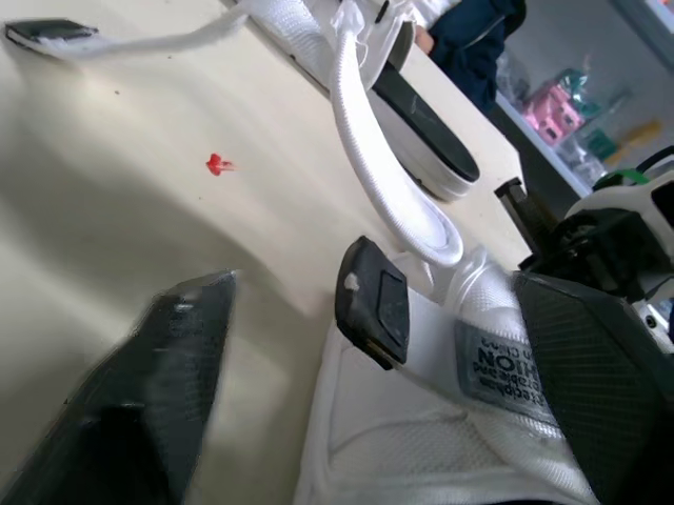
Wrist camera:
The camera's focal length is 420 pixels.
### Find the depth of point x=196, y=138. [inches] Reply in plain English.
Measured from the camera, point x=196, y=138 is 7.1 inches away.

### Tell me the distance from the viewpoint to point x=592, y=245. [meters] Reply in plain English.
In camera coordinates, point x=592, y=245 has a depth of 0.171 meters.

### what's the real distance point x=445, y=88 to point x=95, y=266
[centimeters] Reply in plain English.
Measured point to point, point x=445, y=88 and point x=95, y=266 are 58.9 centimeters apart.

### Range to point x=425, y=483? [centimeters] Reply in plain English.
From the viewpoint of this photo, point x=425, y=483 is 9.2 centimeters away.

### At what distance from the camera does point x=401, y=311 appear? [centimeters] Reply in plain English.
The camera sees point x=401, y=311 at a depth of 9.0 centimeters.

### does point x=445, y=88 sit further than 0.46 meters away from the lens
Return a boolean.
True

